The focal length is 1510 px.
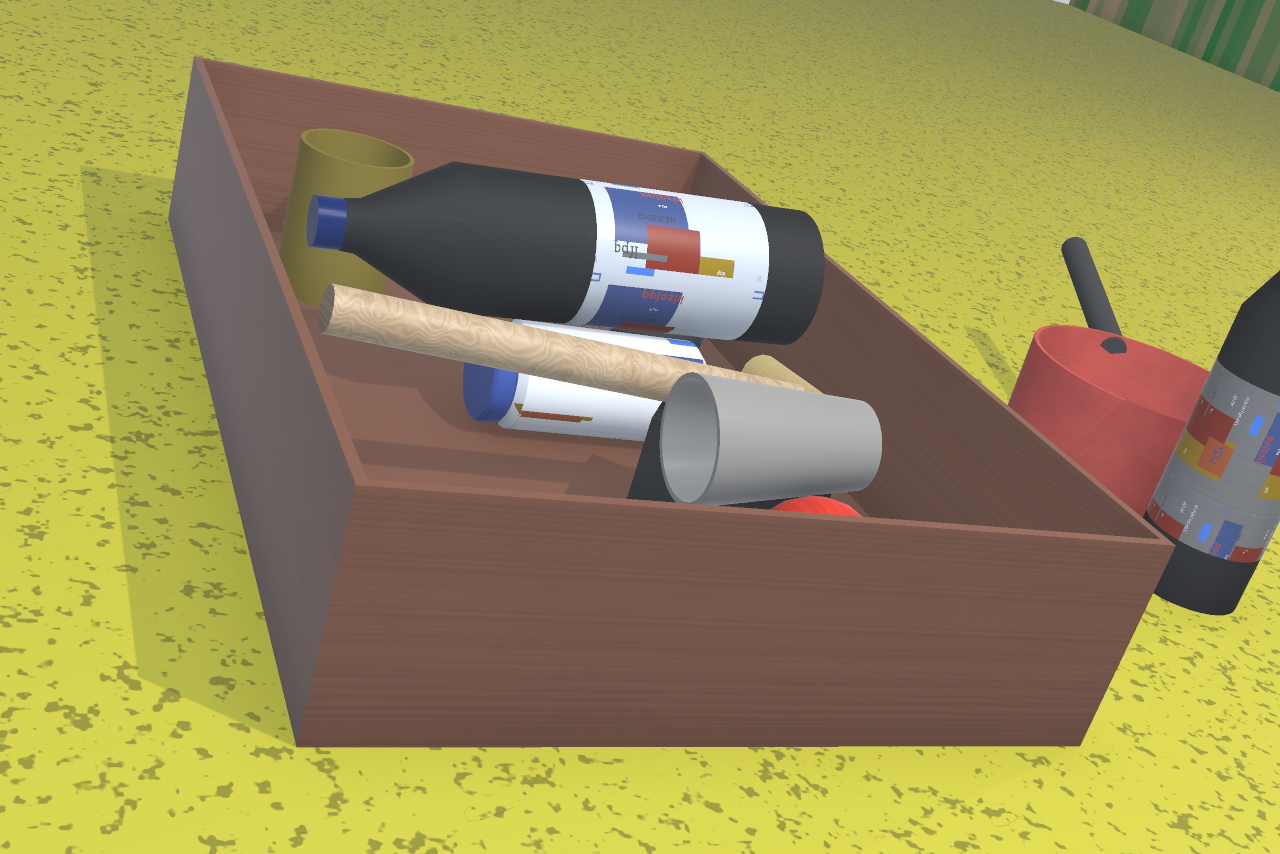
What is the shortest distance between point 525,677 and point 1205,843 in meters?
0.34

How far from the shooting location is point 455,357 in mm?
765

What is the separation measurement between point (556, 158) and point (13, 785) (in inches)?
28.73

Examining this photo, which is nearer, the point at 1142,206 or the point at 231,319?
the point at 231,319

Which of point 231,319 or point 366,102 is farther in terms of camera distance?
point 366,102

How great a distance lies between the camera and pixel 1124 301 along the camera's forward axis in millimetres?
1677

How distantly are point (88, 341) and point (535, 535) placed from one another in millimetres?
408

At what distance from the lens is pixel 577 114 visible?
176.7 centimetres

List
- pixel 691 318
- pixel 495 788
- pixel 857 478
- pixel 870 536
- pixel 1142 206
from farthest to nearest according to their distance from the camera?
pixel 1142 206
pixel 691 318
pixel 857 478
pixel 870 536
pixel 495 788

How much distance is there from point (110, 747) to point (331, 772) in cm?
8.3

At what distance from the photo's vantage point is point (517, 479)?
0.86 meters

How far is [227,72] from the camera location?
105.0cm

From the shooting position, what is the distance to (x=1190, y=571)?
95.3 cm

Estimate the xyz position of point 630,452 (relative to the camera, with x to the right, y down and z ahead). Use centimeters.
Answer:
(-0.6, 1.6, 93.5)

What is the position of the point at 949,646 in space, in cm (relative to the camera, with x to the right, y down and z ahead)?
(14.4, 10.2, 70.0)

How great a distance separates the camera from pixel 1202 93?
417.2 cm

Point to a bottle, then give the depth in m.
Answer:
(585, 252), 0.875 m

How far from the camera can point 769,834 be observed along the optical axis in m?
0.63
